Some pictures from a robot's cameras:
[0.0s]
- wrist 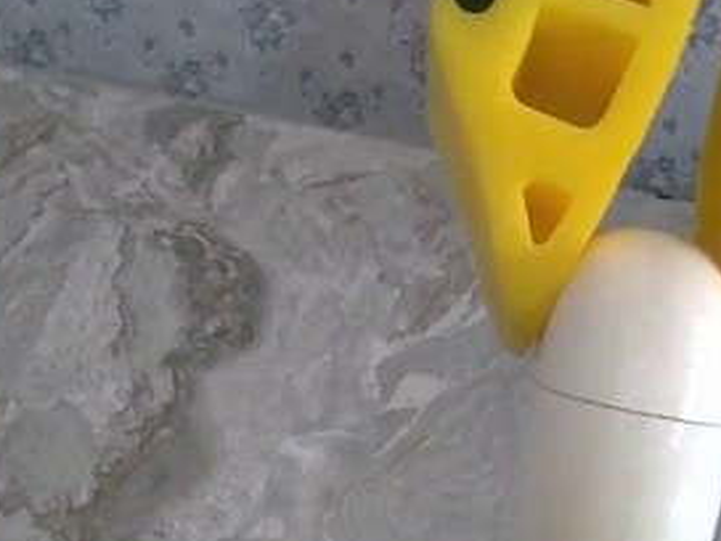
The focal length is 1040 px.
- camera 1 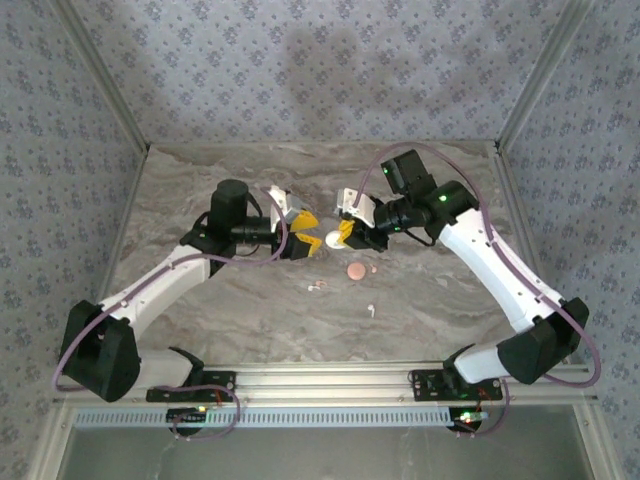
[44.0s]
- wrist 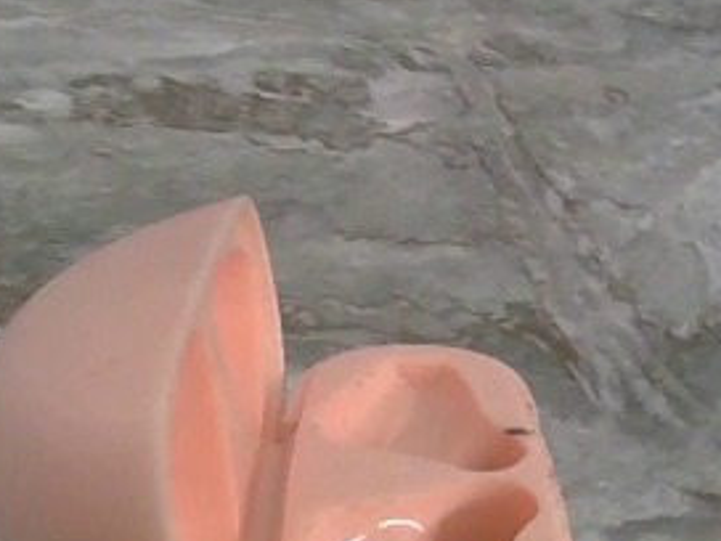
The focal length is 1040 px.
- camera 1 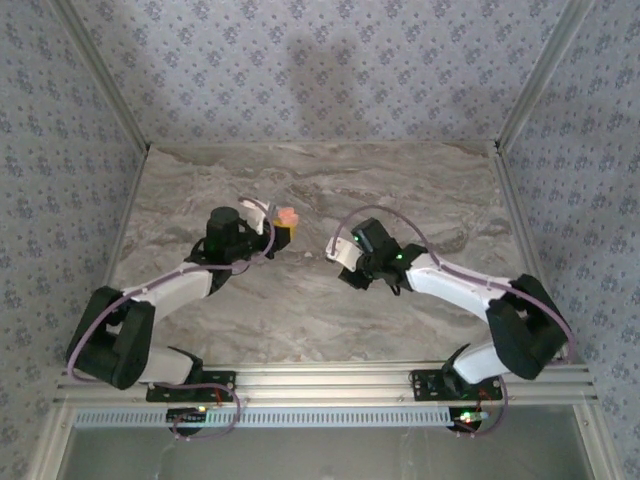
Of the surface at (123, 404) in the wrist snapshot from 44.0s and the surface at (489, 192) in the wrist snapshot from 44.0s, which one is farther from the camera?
The surface at (489, 192) in the wrist snapshot from 44.0s.
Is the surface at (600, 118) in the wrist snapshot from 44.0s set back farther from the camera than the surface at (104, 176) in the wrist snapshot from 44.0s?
Yes.
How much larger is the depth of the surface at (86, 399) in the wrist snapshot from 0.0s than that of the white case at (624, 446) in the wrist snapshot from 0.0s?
0.373 m.
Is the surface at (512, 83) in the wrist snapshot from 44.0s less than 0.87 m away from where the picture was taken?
Yes.
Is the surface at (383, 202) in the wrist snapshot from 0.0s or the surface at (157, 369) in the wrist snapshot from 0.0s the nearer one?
The surface at (157, 369) in the wrist snapshot from 0.0s.
